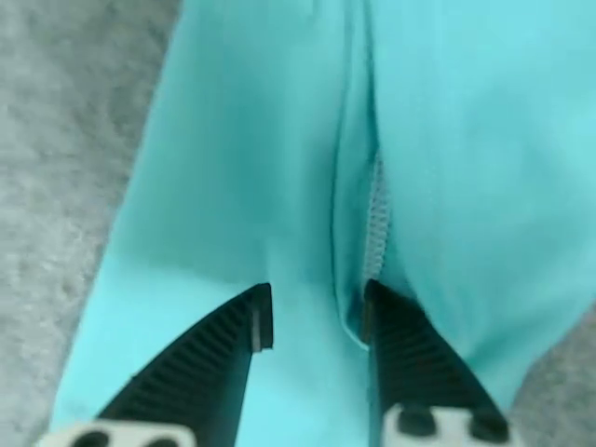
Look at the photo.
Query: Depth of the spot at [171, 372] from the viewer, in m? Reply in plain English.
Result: From where the picture was taken, the spot at [171, 372] is about 0.093 m away.
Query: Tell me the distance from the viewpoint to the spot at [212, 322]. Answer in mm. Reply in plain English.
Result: The z-distance from the camera to the spot at [212, 322] is 111 mm.
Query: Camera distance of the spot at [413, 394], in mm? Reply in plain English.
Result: The estimated depth of the spot at [413, 394] from the camera is 84 mm.
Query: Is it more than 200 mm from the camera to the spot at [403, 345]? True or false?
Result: False
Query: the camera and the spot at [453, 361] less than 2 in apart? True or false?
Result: False
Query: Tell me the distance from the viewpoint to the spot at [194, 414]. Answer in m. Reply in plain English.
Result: Looking through the camera, the spot at [194, 414] is about 0.083 m away.
